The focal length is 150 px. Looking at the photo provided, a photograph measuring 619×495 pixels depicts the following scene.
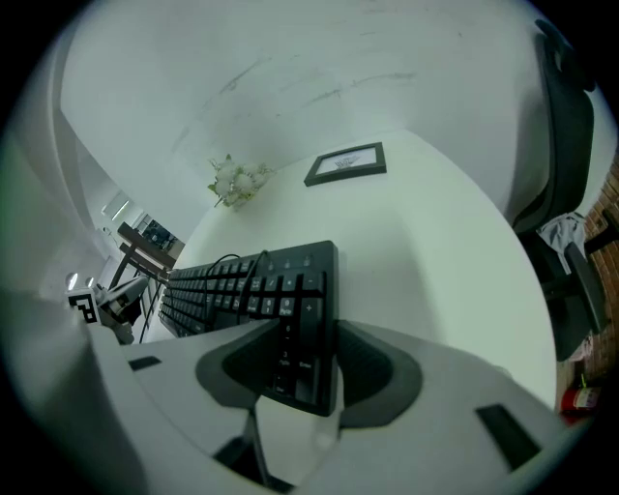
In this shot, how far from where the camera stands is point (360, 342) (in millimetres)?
75

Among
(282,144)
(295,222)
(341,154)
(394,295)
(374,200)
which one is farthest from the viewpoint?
(282,144)

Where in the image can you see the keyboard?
(242, 286)

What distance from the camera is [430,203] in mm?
144

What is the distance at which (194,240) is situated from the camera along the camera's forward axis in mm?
438

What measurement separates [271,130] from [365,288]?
446mm

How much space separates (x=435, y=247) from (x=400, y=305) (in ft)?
0.225

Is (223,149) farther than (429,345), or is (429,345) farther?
(223,149)

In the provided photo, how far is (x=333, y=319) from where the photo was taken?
10.5 centimetres

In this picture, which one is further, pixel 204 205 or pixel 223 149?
pixel 204 205

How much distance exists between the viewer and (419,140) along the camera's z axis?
22.9 cm

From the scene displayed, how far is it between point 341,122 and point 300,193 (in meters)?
0.237

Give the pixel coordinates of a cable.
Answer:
[208,272]

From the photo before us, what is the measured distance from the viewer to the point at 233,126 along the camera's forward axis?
0.319 m

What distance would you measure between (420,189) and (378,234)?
0.096 metres

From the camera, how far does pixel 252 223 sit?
0.961 ft

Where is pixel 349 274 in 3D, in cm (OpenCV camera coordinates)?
(3.9, 2.7, 14.5)

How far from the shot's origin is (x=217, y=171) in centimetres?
33.2

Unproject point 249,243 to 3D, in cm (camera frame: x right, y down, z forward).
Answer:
(-11.6, -0.9, 25.8)
